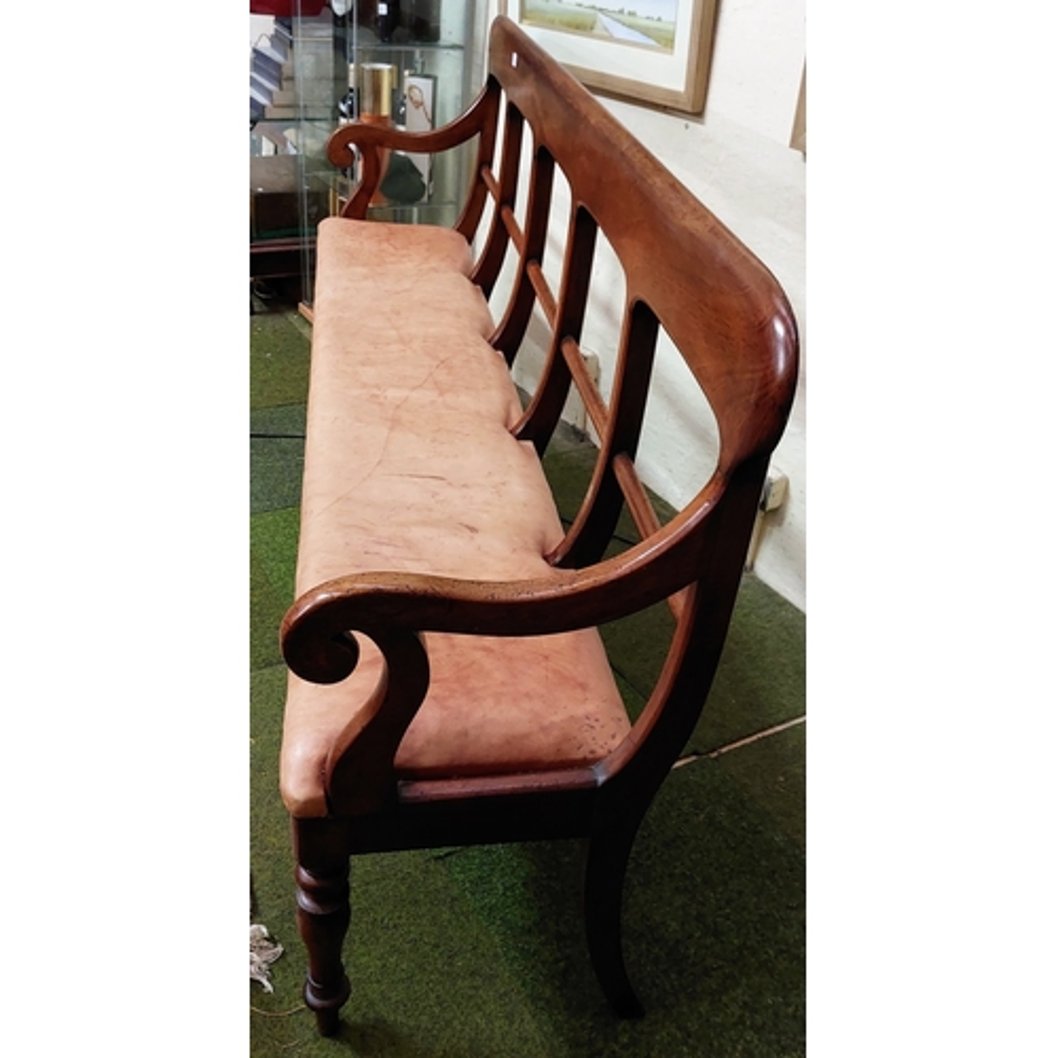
Can u tell how long the curved arm support near (496, 597) is
[metres] Return JSON. -> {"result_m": 0.59}
What's the grasp width for the bench foot near (608, 917)? [metres] Return JSON. -> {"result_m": 0.06}
Tell me how wide the curved arm support near (496, 597) is. [metres] Return JSON. -> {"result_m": 0.07}
Which is the closer of the two, the bench backrest near (657, 297) or the curved arm support near (496, 597)? Return JSON. -> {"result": "curved arm support"}
